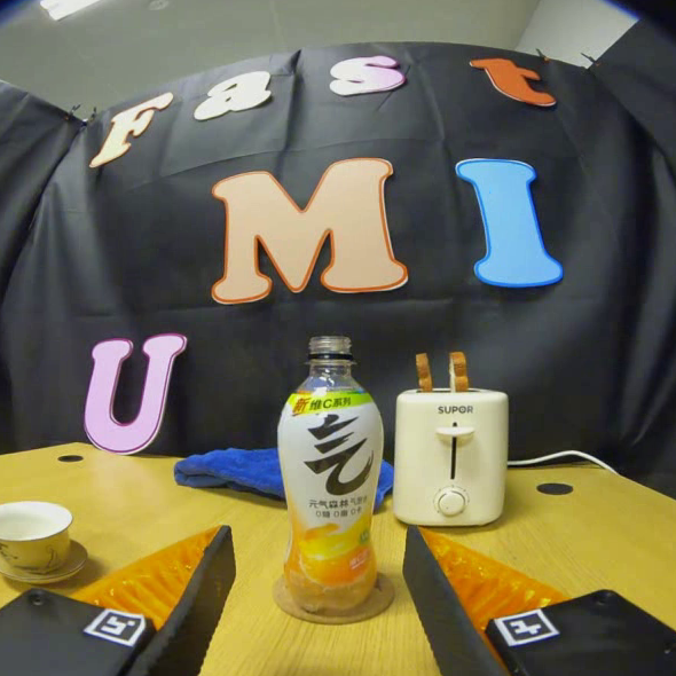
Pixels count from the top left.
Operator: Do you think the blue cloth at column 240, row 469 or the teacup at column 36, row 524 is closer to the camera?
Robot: The teacup.
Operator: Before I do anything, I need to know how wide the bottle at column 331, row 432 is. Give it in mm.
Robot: 57 mm.
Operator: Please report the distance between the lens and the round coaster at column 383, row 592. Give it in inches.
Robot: 9.7 in.
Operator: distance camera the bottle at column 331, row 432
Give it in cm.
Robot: 19.9 cm.
